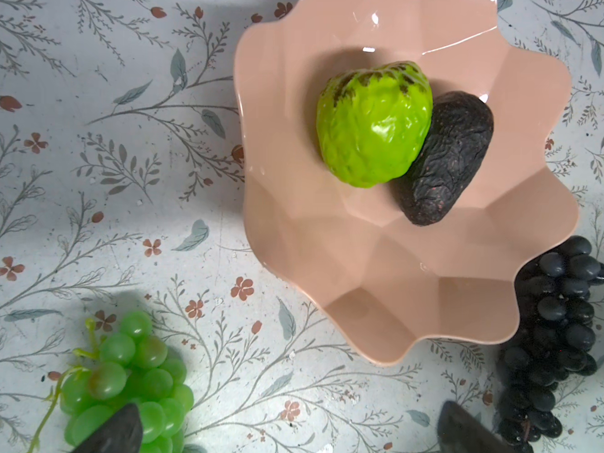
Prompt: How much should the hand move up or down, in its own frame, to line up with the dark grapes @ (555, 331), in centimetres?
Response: 8.0 down

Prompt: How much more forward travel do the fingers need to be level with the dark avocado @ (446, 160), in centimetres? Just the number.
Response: 14.9

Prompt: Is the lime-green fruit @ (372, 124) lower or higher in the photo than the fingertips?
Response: higher

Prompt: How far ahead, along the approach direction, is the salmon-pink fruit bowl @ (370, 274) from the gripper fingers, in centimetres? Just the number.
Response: 13.2

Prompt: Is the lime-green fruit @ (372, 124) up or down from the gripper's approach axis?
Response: up

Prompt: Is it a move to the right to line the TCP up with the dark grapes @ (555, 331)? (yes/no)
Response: yes

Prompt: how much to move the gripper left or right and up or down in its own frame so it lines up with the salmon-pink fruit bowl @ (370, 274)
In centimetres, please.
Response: 6.3 to the right and 3.4 down

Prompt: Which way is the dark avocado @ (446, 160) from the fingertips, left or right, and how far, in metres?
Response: 0.109 to the right

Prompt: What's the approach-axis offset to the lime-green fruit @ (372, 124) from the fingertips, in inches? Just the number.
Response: 5.0

